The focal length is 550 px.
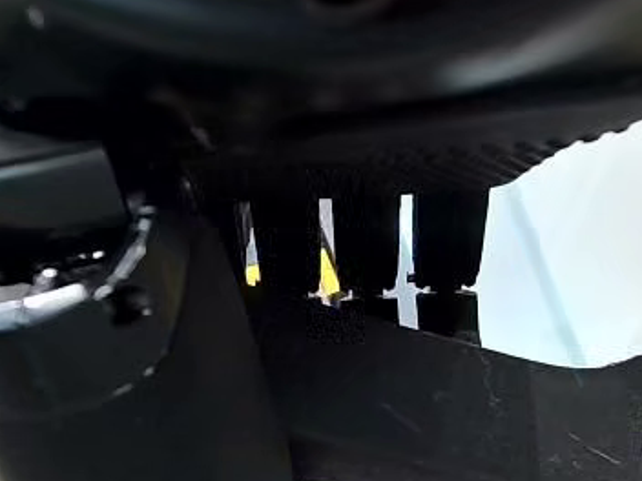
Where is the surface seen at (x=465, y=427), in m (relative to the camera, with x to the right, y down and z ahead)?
(0.021, 0.027, 0.075)

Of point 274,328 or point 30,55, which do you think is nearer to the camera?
point 30,55

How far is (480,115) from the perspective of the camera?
57 millimetres

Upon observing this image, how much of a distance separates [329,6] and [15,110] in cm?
3.2

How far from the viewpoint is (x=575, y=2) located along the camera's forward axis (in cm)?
5.0

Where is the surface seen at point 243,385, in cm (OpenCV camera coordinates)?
(-0.9, 1.7, 6.1)

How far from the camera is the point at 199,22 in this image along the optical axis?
49 millimetres

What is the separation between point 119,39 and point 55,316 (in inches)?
0.98

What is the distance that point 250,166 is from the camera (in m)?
0.063

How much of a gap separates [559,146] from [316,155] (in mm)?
29

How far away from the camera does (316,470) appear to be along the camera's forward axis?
0.069 metres

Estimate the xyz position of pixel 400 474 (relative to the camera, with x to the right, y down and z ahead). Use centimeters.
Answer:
(1.1, 3.2, 7.0)

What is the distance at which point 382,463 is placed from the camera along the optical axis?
70mm

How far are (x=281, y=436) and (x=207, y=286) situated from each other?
0.86 inches

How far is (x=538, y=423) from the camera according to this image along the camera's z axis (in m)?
0.080

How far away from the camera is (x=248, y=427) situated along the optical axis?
0.061m

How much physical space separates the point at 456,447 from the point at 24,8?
2.72 inches

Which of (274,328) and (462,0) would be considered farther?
(274,328)

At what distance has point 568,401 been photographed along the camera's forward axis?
0.084 metres

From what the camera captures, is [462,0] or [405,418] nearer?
[462,0]
